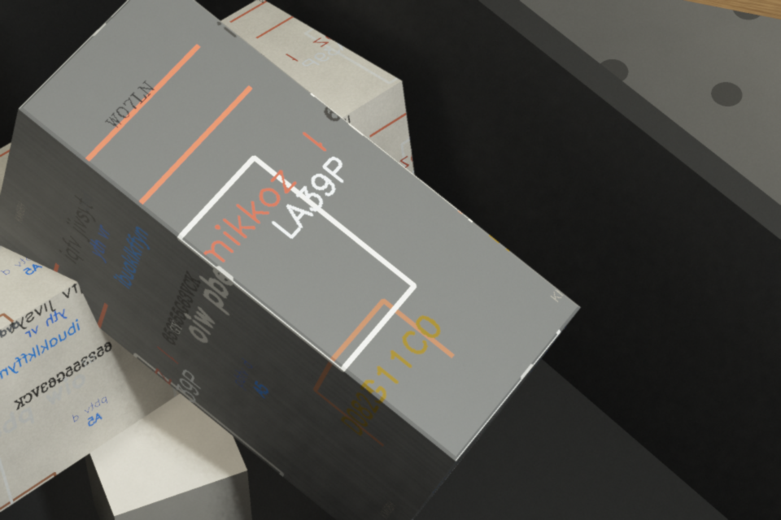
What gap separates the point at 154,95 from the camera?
74.6 centimetres

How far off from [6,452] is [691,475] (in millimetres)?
243

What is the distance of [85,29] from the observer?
94.6 centimetres

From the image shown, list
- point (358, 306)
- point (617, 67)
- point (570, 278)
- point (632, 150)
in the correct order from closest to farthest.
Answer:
point (358, 306) → point (632, 150) → point (570, 278) → point (617, 67)

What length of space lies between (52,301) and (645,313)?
0.650ft

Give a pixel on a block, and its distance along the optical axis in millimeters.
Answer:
(170, 470), 840 millimeters

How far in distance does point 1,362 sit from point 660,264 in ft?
0.695

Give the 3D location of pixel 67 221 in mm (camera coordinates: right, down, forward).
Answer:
(-97, -12, 770)

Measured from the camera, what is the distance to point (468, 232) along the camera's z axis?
0.751m

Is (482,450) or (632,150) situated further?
(482,450)

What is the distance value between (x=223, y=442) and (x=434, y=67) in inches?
5.68

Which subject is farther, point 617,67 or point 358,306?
point 617,67

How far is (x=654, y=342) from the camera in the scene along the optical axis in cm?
86.0

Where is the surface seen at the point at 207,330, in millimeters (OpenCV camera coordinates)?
(-54, 21, 764)

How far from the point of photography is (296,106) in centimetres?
75.5

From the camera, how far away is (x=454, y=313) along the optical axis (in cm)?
74.0

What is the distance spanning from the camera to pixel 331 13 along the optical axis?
0.899m

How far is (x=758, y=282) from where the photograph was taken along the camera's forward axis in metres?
0.785
